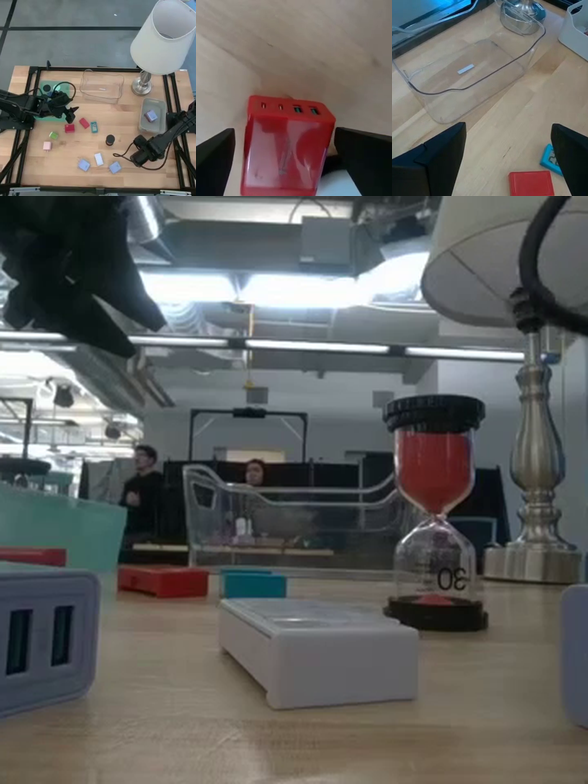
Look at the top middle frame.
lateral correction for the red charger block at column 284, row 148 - 0.3 cm to the left
